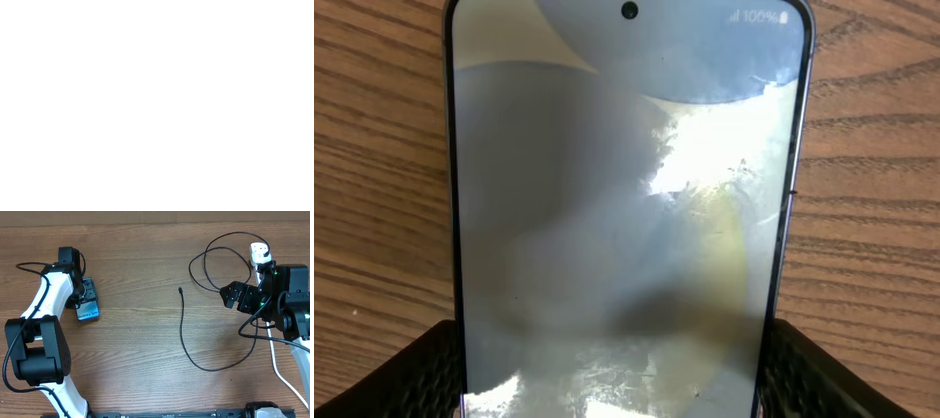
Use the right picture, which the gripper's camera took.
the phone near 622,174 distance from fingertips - 4.4 centimetres
